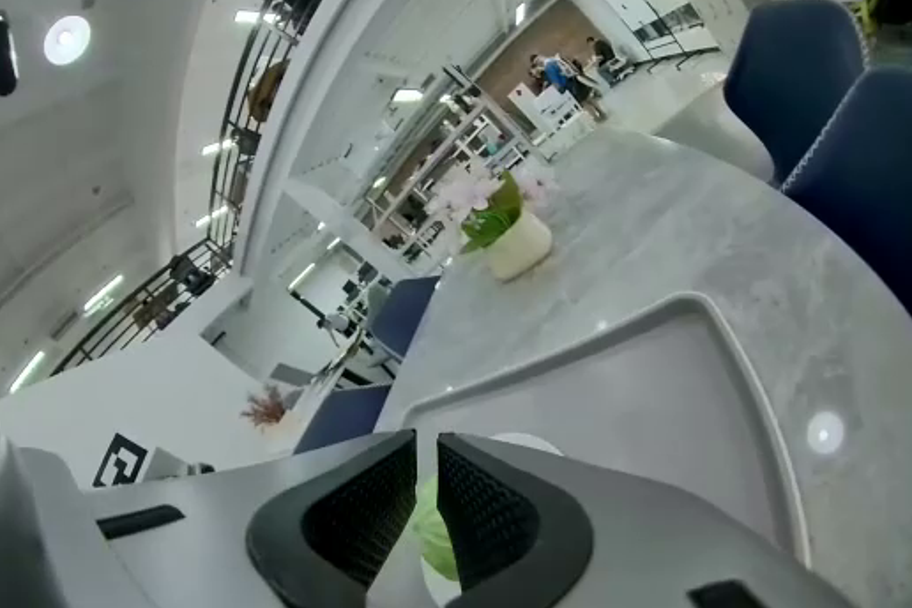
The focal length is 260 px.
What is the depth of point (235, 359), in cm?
380.7
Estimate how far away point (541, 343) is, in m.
0.304
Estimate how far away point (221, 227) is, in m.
3.840
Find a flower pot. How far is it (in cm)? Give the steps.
Position in the image: (527, 241)
Edge pixels: (494, 275), (543, 224)
Span in the image = √((543 - 494)² + (275 - 224)²) = 71 px
Real span ≈ 12.3 cm
Depth = focal length × real span / span in the image = 260 × 12.3 / 71 = 45.0 cm
